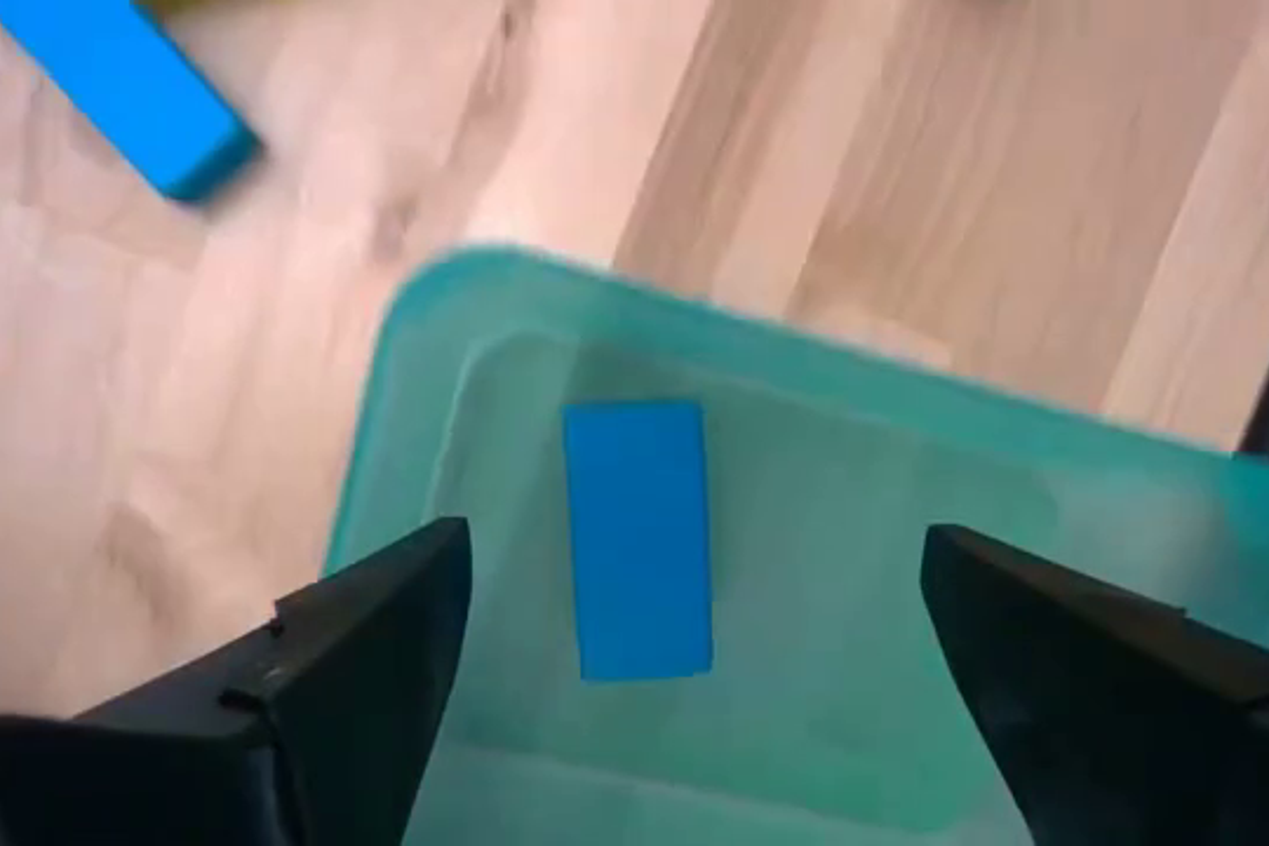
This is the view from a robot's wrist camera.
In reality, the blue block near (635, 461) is 0.03 m wide.
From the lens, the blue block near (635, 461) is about 0.17 m away.
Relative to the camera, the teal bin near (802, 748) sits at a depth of 0.21 m.
